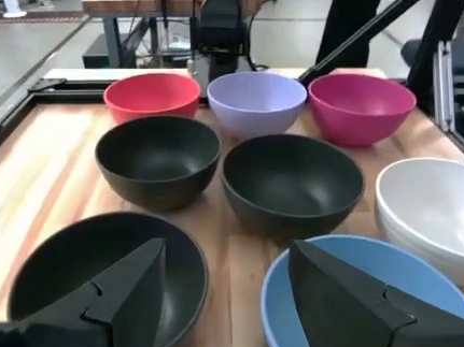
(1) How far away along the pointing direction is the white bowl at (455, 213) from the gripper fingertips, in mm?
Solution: 256 mm
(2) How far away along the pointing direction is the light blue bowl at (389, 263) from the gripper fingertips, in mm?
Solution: 159 mm
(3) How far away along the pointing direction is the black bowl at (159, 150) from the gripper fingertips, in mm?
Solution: 379 mm
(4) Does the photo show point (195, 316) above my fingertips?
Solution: No
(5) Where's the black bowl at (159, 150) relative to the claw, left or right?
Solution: Left
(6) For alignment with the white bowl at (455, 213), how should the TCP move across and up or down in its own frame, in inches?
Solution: Right by 10.6 in, down by 3.6 in
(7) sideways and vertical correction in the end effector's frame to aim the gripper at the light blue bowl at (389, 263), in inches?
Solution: Right by 5.8 in, down by 3.8 in
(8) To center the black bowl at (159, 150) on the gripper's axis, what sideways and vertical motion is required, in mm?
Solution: Left by 69 mm, down by 50 mm
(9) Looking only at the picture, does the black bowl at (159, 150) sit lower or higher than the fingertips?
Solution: Higher
